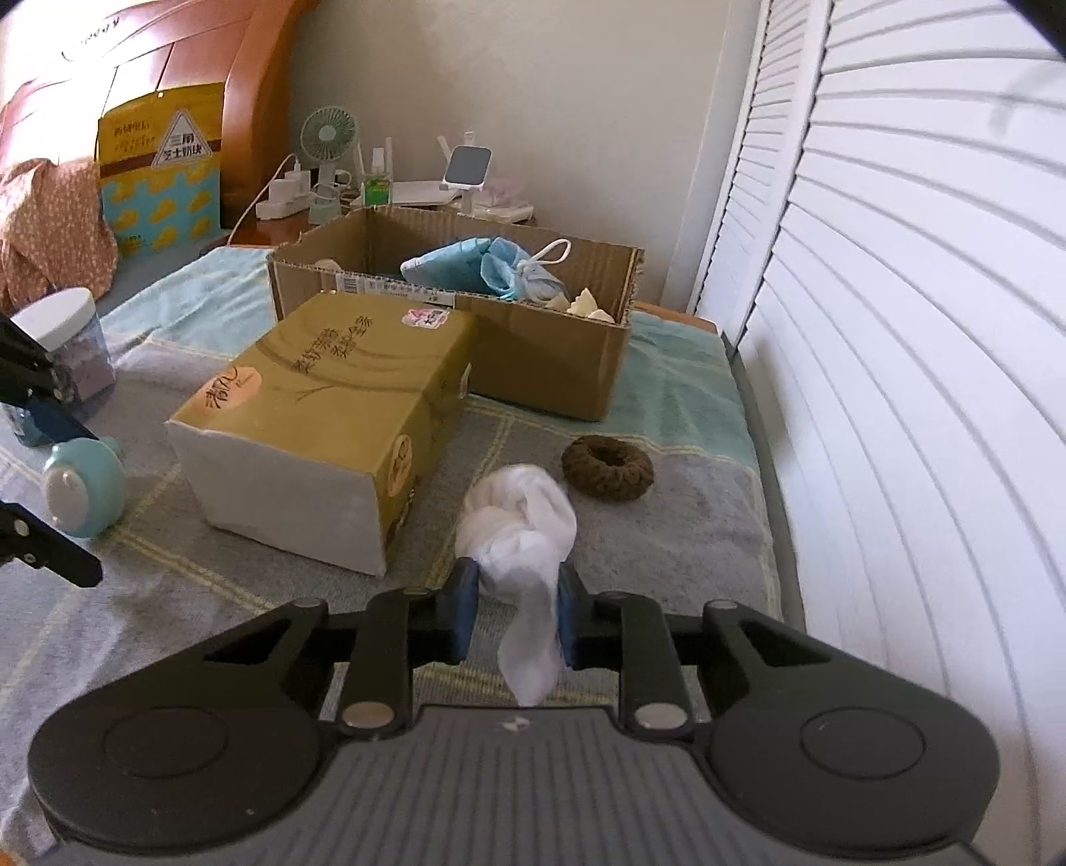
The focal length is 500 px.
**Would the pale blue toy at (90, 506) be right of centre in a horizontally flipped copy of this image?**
yes

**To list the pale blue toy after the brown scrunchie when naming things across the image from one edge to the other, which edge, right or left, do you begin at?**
right

